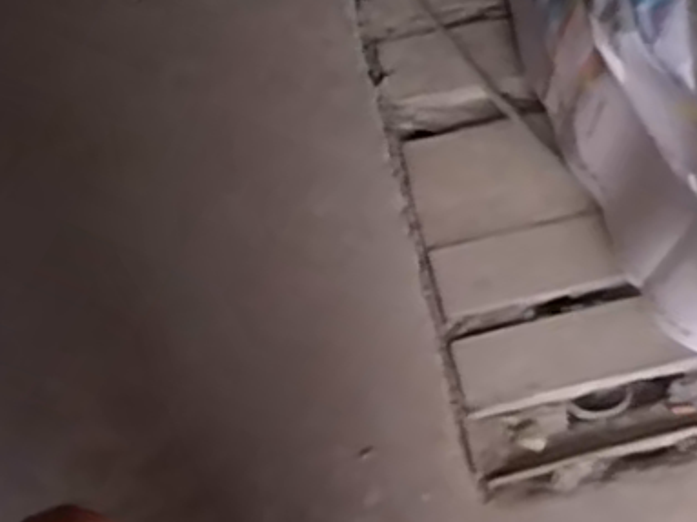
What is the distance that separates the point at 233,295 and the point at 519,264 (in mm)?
382

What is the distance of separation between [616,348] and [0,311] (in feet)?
2.617

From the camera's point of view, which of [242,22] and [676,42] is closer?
[676,42]

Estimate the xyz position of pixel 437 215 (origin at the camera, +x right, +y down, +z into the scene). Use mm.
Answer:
(122, -62, 1442)

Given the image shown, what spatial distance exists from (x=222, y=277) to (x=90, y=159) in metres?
0.244

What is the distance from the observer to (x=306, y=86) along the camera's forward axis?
150.0 centimetres

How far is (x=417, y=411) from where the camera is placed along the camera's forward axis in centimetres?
137.2

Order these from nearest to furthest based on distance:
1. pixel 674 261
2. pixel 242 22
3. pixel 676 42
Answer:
pixel 676 42 → pixel 674 261 → pixel 242 22

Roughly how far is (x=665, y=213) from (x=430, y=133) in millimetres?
419

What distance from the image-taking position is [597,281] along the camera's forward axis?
1399 mm

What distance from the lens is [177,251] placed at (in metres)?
1.464

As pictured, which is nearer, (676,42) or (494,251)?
(676,42)

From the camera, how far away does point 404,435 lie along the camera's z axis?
137.0 cm

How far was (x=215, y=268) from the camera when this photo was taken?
1453 mm

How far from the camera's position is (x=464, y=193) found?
56.97 inches

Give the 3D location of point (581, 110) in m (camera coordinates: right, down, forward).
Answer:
(0.272, -0.176, 1.229)

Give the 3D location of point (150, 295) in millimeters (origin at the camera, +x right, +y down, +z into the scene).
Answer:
(-261, 45, 1444)

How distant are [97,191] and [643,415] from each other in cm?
78.5

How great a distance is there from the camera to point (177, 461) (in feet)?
4.517

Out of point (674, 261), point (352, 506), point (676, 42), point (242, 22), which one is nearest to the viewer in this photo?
point (676, 42)

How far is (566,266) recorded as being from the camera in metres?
1.404

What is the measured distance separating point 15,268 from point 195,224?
23.9 centimetres

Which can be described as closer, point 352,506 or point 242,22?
point 352,506
